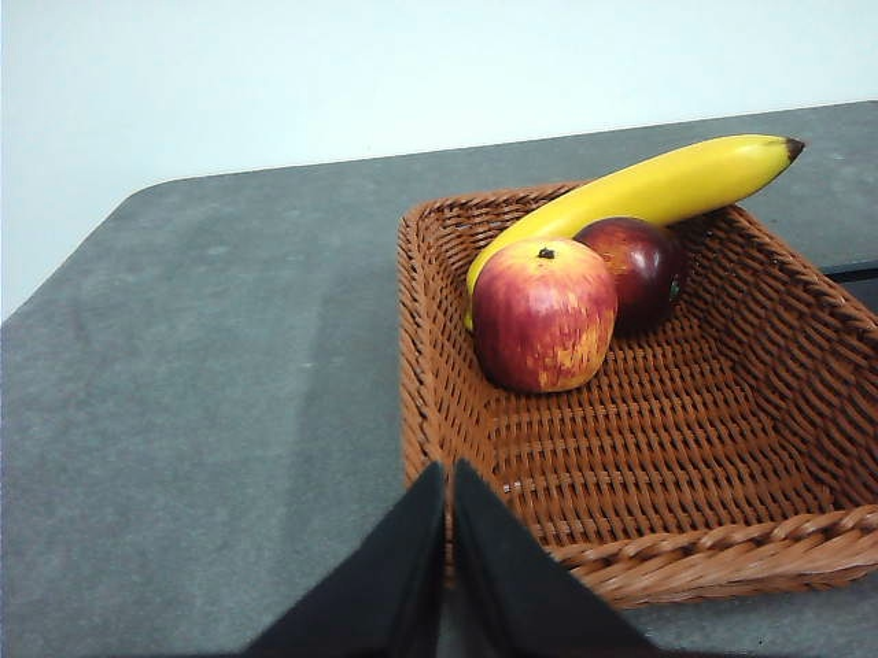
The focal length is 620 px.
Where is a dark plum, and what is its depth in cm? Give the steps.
Position in the image: (638, 267)
Edge pixels: (615, 219), (661, 311)
Size in the image = sqrt((661 - 615)**2 + (311 - 219)**2) = 103 px
Actual size ~ 5.5 cm
Distance from the camera = focal length * actual size / size in the image = 620 * 5.5 / 103 = 33.1 cm
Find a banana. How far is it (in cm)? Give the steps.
Position in the image: (645, 192)
Edge pixels: (475, 258), (799, 142)
Size in the image = sqrt((799 - 475)**2 + (258 - 142)**2) = 344 px
Actual size ~ 18.2 cm
Distance from the camera = focal length * actual size / size in the image = 620 * 18.2 / 344 = 32.8 cm
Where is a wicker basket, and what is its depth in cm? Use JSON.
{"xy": [453, 413], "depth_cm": 24.8}
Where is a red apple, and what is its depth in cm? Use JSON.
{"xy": [545, 313], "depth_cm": 27.4}
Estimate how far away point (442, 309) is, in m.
0.322
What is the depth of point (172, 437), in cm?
32.2
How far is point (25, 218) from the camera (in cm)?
67.8
